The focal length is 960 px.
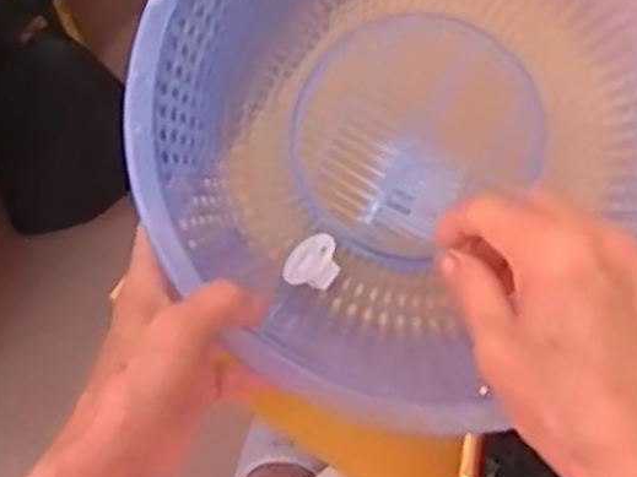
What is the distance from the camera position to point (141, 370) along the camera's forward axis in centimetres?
39.2

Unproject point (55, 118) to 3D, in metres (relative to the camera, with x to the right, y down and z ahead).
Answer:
(-0.233, -0.108, 0.828)

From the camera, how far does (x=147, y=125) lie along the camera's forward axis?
43.7 centimetres

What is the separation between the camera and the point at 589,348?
31.8 cm

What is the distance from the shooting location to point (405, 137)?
538 mm

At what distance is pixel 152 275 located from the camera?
0.429 metres

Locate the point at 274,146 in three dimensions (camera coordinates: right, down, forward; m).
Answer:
(-0.027, -0.055, 0.552)

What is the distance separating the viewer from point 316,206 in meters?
0.535

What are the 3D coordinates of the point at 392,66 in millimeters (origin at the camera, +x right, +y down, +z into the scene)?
(40, -97, 533)

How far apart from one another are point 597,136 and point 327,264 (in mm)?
162

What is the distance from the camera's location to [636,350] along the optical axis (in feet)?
1.050

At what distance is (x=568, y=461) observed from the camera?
32.2 cm

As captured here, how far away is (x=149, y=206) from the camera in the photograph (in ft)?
1.417
